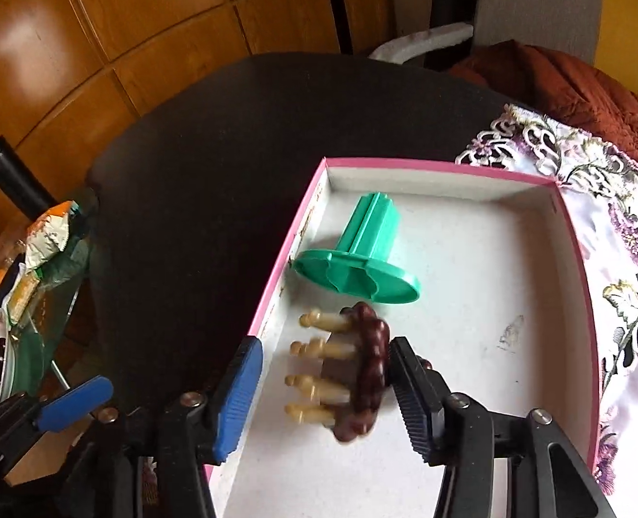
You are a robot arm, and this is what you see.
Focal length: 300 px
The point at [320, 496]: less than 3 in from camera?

no

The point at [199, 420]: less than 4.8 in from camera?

yes

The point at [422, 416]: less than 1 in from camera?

no

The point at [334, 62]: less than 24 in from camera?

yes

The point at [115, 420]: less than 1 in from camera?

no

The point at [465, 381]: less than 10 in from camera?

yes

